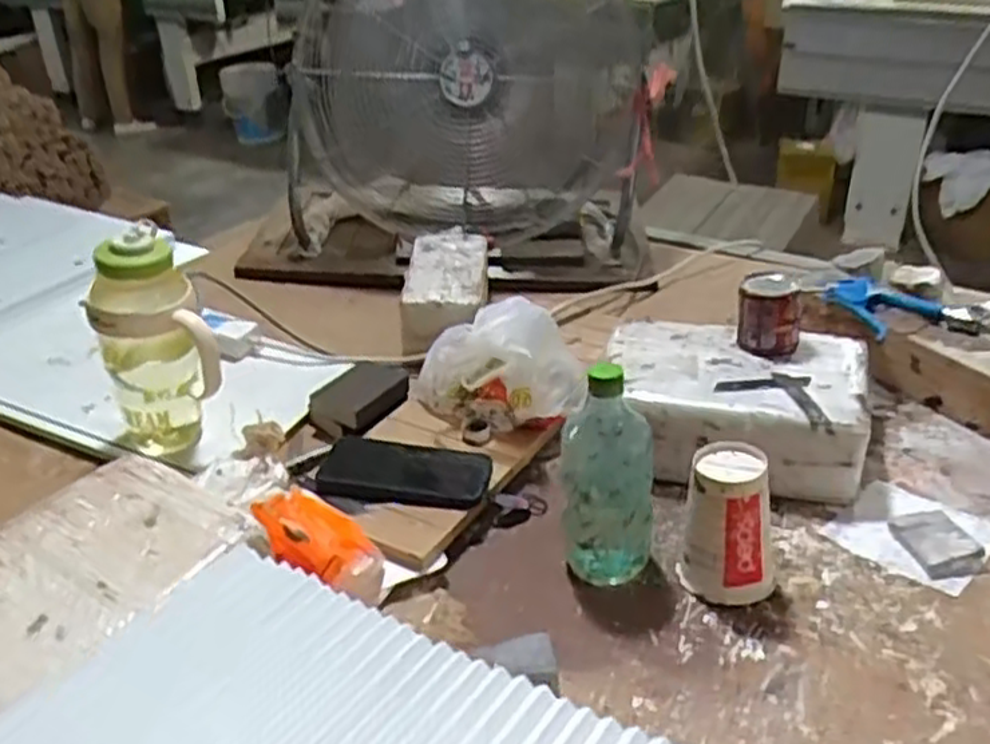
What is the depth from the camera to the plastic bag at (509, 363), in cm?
102.3
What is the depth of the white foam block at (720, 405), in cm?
97.7
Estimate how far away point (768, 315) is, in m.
0.945
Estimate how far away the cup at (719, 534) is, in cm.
78.8
